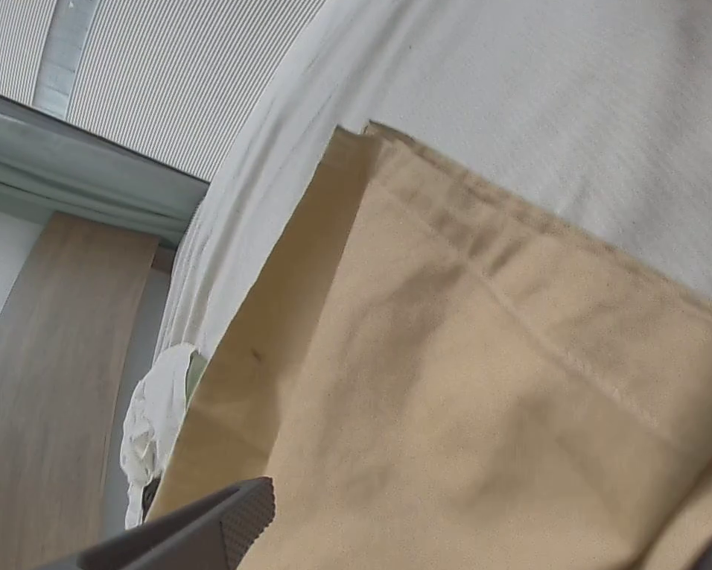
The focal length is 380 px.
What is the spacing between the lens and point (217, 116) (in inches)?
45.28

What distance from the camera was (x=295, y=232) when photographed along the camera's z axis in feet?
0.67

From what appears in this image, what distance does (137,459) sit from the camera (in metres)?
0.51

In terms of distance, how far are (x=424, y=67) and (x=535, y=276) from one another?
0.18m

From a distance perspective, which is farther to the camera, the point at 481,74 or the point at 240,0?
the point at 240,0

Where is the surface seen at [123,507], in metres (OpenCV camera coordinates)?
(-0.579, 0.512, 0.801)

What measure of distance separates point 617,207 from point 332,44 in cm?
49.4

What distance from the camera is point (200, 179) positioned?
1297 mm

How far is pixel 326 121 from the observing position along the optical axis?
13.68 inches

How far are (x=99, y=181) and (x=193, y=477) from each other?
123.8cm

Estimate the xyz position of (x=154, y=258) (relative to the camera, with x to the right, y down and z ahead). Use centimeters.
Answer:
(-71.3, -9.1, 132.9)

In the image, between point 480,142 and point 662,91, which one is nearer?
point 662,91

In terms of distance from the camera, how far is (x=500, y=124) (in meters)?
0.15

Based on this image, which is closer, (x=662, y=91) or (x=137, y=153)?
(x=662, y=91)

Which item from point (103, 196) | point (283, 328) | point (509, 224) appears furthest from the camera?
point (103, 196)

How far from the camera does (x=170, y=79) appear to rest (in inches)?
41.65

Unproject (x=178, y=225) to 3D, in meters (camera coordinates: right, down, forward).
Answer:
(-0.615, -0.201, 1.307)

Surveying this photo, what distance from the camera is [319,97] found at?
40.3cm

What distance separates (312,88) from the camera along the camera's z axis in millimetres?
454

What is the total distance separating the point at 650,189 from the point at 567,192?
1.12 inches

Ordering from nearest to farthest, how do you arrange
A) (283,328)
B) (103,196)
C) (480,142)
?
(480,142) < (283,328) < (103,196)

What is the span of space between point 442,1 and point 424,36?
33mm
